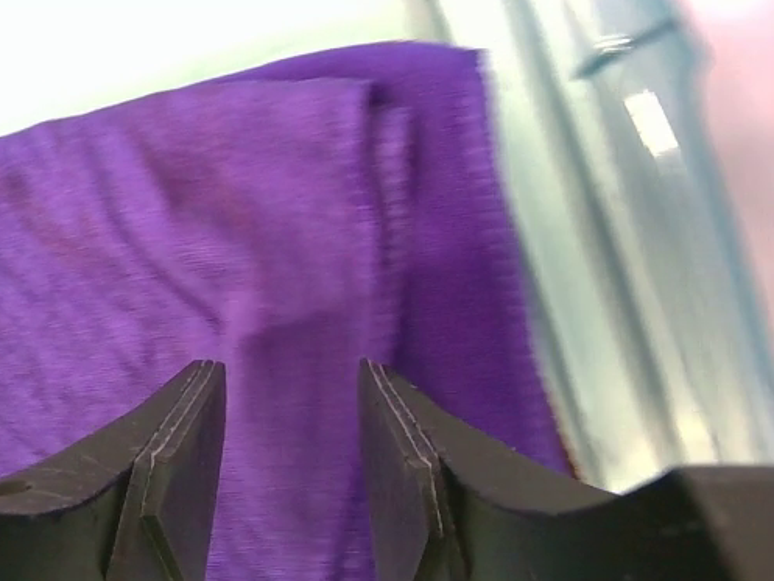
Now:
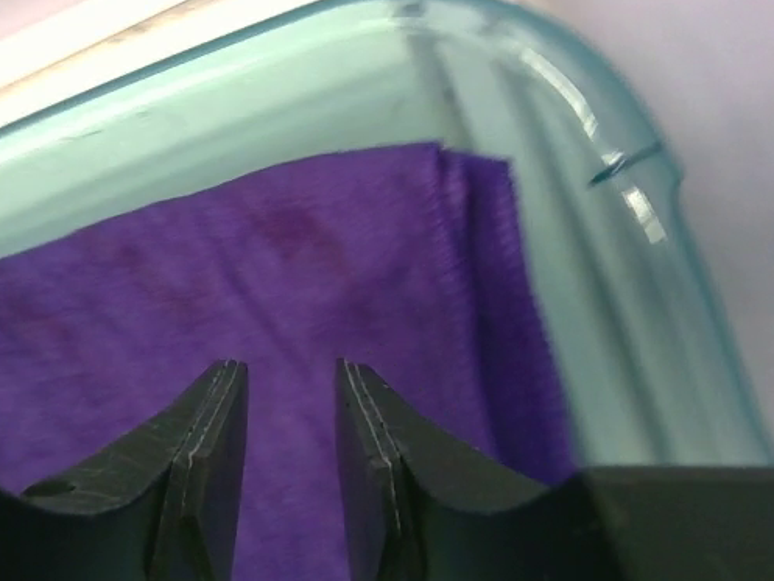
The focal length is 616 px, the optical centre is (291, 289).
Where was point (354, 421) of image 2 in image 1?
on the gripper
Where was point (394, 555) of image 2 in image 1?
on the gripper
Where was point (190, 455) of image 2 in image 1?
on the gripper
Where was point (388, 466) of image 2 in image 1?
on the gripper
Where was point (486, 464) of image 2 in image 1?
on the gripper
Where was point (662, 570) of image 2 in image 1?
on the gripper
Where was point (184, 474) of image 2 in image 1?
on the gripper
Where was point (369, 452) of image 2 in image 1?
on the gripper
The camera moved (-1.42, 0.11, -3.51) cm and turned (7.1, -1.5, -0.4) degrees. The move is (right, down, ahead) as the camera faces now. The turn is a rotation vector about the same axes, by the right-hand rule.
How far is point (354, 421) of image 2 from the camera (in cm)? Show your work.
Same point in image 1: it moves with the camera, so can't triangulate
Depth ≈ 10.4 cm
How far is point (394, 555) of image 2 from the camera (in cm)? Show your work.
Same point in image 1: it moves with the camera, so can't triangulate
Depth ≈ 6.5 cm
